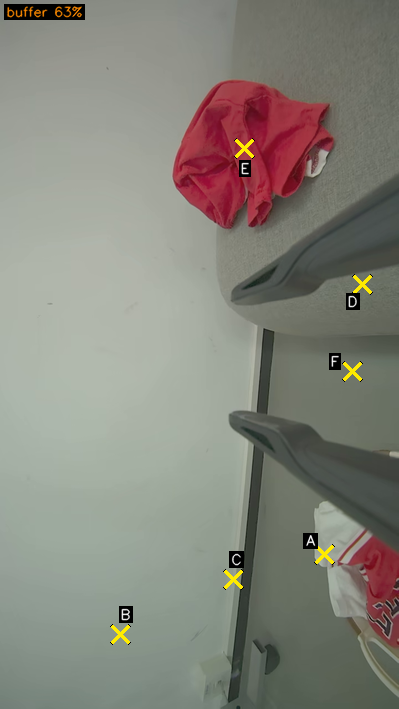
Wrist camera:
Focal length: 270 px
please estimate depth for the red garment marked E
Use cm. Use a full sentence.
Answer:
Relative to the camera, the red garment marked E sits at a depth of 28.0 cm.
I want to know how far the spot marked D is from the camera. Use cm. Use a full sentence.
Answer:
Seen from the camera, the spot marked D lies at a depth of 26.7 cm.
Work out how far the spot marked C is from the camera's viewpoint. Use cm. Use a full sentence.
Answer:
In camera coordinates, the spot marked C has a depth of 79.3 cm.
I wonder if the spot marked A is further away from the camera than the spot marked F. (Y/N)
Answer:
N.
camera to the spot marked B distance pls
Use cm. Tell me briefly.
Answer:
The spot marked B sits 63.6 cm from the camera.
